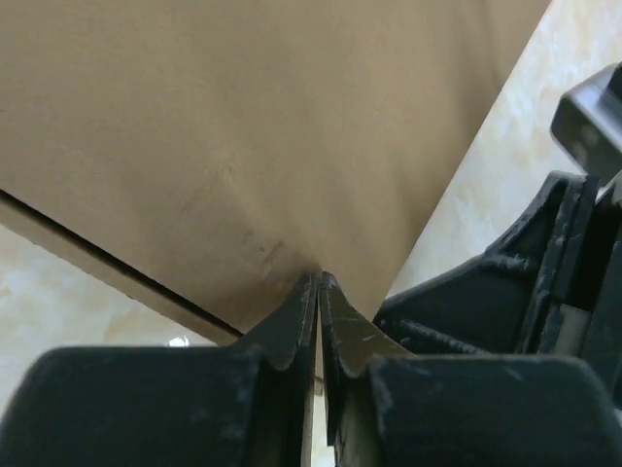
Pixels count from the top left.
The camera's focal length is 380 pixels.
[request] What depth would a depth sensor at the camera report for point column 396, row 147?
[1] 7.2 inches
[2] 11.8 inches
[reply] 1
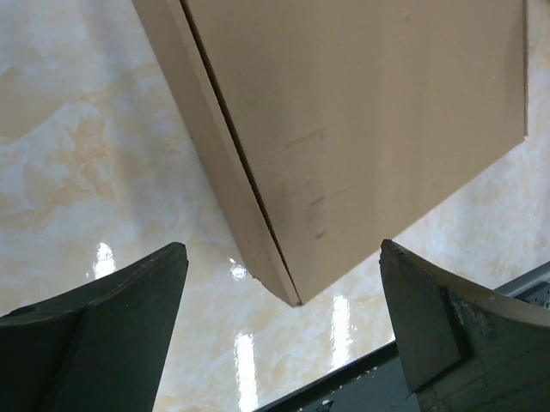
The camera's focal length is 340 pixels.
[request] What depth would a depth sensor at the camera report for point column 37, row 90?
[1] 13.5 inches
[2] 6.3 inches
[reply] 2
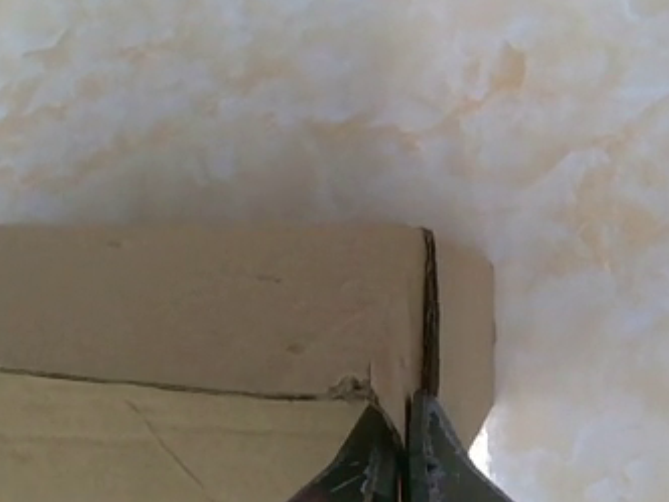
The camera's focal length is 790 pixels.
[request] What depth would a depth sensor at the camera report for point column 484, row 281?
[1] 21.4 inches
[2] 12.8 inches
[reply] 2
